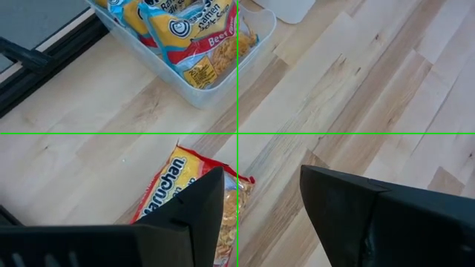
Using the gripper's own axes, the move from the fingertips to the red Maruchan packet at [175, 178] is 8 cm to the left, 9 cm down and 15 cm forward.
